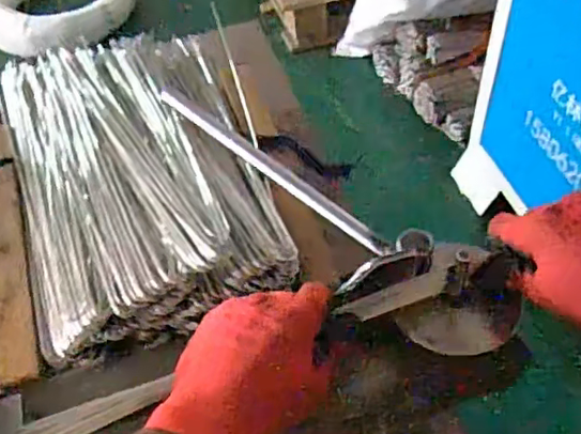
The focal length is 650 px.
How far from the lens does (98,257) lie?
19.93 inches

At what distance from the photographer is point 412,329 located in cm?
47.0

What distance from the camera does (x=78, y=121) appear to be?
1.999ft

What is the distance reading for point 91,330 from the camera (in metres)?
0.479

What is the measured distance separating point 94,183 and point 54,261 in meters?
0.079

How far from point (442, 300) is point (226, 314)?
0.163 m

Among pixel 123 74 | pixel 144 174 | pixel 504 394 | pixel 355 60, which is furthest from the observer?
pixel 355 60

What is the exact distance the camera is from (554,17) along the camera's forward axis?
3.425ft

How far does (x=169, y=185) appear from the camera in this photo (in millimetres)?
542

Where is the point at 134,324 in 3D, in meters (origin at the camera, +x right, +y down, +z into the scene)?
(-0.117, 0.081, 0.485)

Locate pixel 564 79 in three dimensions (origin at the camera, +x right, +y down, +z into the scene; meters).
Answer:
(0.436, -0.219, 1.050)

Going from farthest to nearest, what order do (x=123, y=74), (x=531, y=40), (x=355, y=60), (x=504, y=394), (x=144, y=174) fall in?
(x=355, y=60), (x=531, y=40), (x=123, y=74), (x=144, y=174), (x=504, y=394)

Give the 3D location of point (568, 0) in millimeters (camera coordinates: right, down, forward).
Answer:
(424, -330, 1008)

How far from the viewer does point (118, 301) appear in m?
0.479

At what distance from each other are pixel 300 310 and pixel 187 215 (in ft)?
0.485

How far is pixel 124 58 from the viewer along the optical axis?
0.674 meters

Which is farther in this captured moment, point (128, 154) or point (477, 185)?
point (477, 185)

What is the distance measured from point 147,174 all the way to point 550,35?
0.788 m

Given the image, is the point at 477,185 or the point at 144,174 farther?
the point at 477,185

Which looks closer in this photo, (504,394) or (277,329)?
(277,329)

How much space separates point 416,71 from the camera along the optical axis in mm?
1612

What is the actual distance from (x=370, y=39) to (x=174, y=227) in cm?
123.2

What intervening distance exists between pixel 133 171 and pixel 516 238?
318 mm
